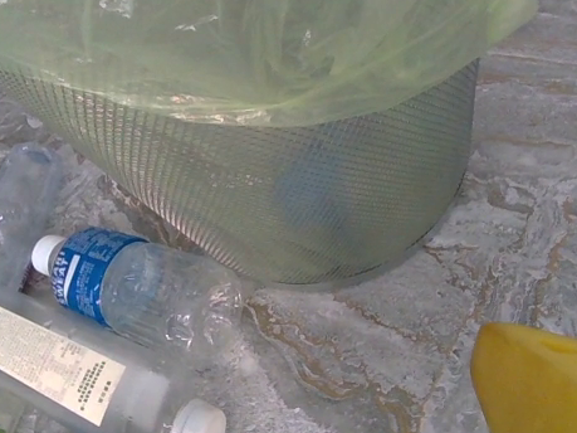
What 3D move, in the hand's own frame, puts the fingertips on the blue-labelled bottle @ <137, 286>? left: 2.2 in, down: 4.8 in and forward: 6.7 in
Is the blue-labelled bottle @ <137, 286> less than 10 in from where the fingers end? yep
